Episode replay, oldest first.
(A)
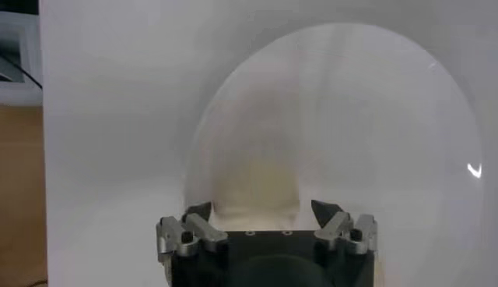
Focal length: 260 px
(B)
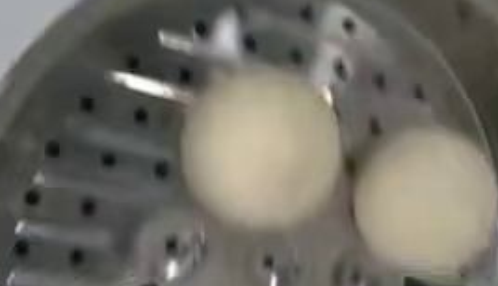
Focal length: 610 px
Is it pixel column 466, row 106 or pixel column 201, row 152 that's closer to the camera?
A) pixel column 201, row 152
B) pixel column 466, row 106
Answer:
A) pixel column 201, row 152
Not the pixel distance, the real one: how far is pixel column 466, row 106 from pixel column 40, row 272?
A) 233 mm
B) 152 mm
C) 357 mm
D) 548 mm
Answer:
A) 233 mm
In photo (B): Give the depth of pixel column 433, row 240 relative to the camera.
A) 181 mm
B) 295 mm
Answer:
B) 295 mm
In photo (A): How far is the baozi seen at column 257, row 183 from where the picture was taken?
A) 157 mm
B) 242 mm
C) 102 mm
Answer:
B) 242 mm
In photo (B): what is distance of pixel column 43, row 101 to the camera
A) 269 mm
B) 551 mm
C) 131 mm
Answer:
A) 269 mm
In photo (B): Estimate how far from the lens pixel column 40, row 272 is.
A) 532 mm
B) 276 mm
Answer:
B) 276 mm
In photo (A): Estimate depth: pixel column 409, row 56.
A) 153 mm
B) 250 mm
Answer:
B) 250 mm
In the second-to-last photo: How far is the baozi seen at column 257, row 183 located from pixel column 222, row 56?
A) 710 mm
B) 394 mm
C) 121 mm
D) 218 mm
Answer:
C) 121 mm
